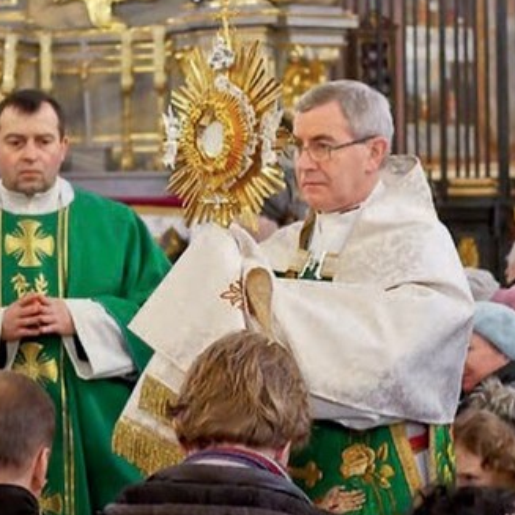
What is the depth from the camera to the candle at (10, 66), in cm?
1186.7
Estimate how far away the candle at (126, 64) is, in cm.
1189.8
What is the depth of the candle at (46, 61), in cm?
1201.6
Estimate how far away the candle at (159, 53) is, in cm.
1176.6
